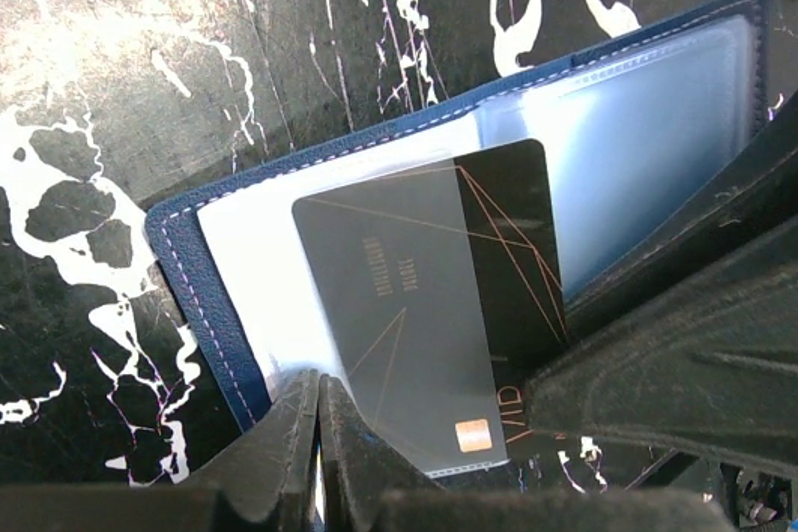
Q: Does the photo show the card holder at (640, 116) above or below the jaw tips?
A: Above.
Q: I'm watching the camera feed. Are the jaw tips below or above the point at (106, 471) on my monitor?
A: Above.
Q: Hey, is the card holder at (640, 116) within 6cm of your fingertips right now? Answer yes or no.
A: No.
